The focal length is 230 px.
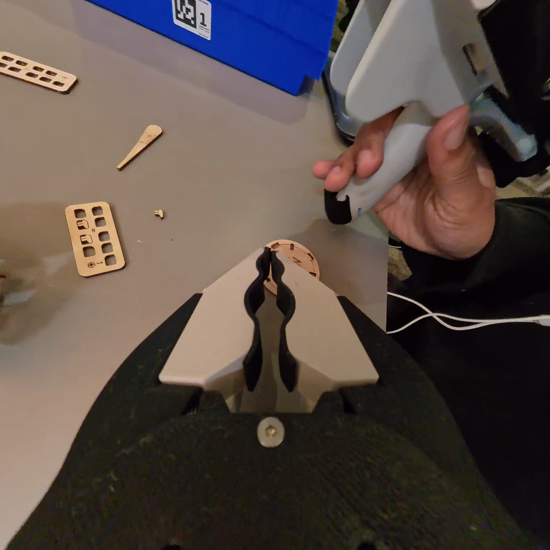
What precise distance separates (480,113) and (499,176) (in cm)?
6.4

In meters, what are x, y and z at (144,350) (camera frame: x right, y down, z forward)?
(-0.041, 0.024, 0.073)

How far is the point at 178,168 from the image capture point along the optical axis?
0.645ft

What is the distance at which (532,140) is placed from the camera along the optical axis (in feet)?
0.362

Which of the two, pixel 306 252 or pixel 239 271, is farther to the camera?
pixel 306 252

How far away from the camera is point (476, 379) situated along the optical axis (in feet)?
0.517

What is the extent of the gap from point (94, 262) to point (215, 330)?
11.6cm

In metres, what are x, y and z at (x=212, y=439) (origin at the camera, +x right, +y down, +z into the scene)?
(-0.013, 0.035, 0.049)

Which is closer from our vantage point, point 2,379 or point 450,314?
point 2,379

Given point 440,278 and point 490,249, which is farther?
point 440,278

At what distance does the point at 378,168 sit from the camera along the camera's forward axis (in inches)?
5.29

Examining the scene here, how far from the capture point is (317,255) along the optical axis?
20.3cm

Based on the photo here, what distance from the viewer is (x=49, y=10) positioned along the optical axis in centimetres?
22.7

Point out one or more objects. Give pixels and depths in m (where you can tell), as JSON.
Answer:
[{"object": "smooth grey table", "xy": [208, 166], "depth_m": 0.207}, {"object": "tiny wooden peg", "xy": [159, 213], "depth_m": 0.171}, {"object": "thin round wooden disc", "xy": [300, 261]}, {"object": "slim tapered wooden pointer", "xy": [139, 146], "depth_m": 0.190}, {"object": "long perforated wooden strip", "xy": [35, 72], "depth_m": 0.189}, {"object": "rounded rectangular plywood card", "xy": [94, 239], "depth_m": 0.150}]

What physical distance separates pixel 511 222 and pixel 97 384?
28.3 cm

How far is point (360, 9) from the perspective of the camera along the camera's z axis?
98 millimetres

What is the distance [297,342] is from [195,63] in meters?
0.336

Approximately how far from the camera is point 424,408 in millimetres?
58
